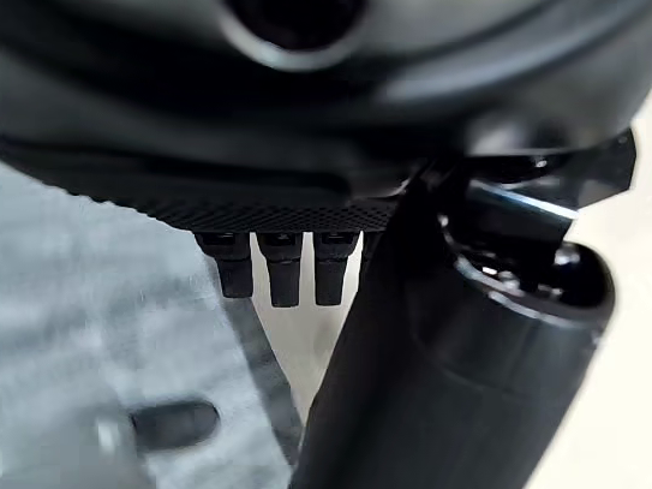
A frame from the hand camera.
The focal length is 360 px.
nearer item, the surface at x=174, y=291 vs the surface at x=418, y=318 = the surface at x=418, y=318
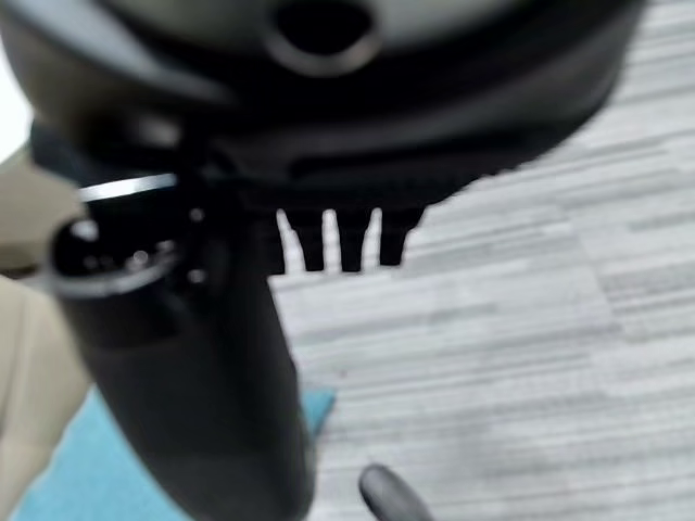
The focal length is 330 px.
nearer item, the surface at x=149, y=454 vs the surface at x=571, y=327 = the surface at x=149, y=454
